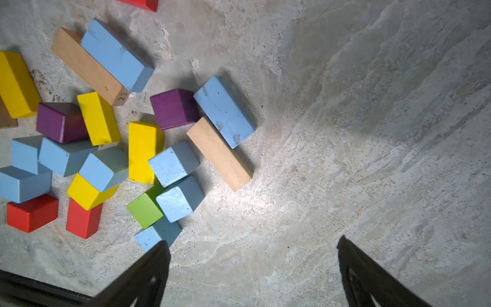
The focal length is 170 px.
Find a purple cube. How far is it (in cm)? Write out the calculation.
Location: (174, 106)
Edge pixels: (154, 114), (195, 102)
Span in pixels = sqrt((195 - 154)^2 + (114 - 102)^2) = 43 px
Physical span ≈ 3.8 cm
Depth = focal length * physical span / span in pixels = 170 * 3.8 / 43 = 15.0 cm
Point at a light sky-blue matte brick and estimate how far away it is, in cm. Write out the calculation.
Location: (104, 46)
Edge pixels: (105, 68), (127, 44)
Span in pixels = sqrt((127 - 105)^2 + (68 - 44)^2) = 33 px
Physical span ≈ 3.1 cm
Depth = focal length * physical span / span in pixels = 170 * 3.1 / 33 = 16.0 cm
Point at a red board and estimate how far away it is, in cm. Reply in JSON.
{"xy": [82, 220], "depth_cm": 20.8}
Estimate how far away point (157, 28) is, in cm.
16.6
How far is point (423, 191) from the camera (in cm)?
17.3
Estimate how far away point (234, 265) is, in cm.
21.8
